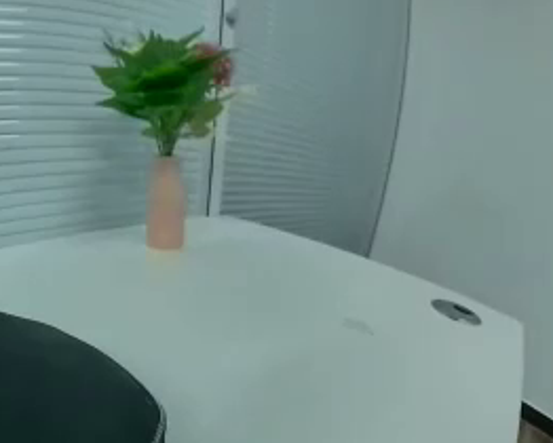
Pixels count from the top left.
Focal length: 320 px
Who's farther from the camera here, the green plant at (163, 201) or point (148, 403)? The green plant at (163, 201) is the more distant one.
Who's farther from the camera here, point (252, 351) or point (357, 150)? Point (357, 150) is the more distant one.
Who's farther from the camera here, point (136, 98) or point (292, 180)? Point (292, 180) is the more distant one.
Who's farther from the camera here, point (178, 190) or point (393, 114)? Point (393, 114) is the more distant one.
